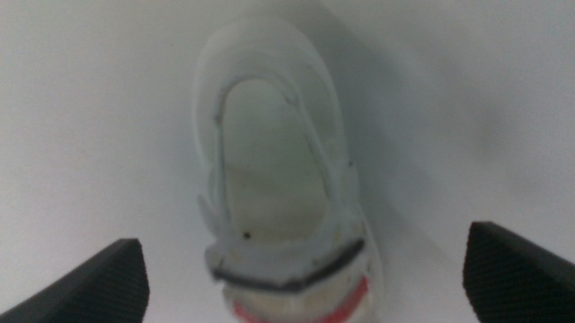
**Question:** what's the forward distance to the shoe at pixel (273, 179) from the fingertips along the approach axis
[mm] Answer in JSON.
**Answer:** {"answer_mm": 38}

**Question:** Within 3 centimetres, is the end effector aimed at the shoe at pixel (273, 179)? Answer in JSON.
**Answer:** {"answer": true}

